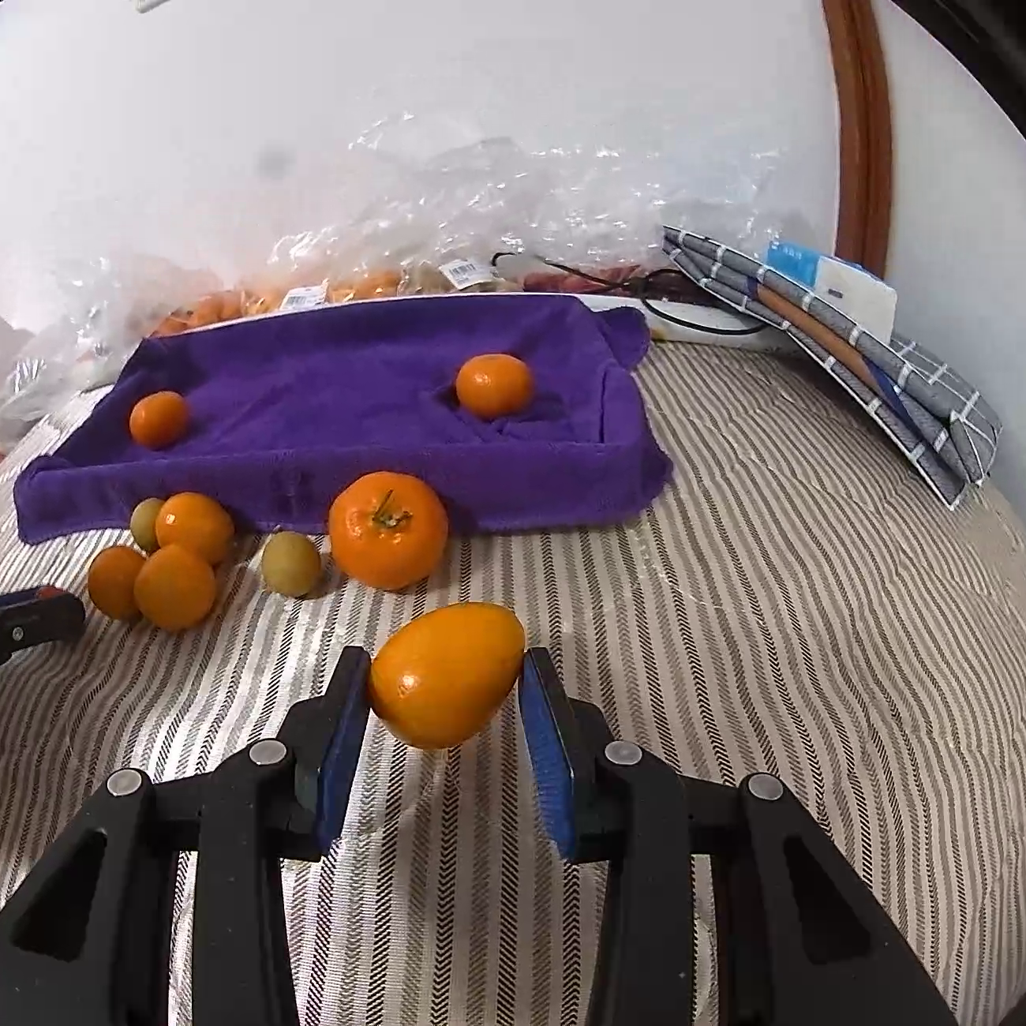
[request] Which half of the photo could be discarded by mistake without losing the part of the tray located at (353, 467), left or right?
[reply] Right.
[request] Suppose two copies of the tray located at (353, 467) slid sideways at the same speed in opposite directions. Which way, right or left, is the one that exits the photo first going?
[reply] Left.
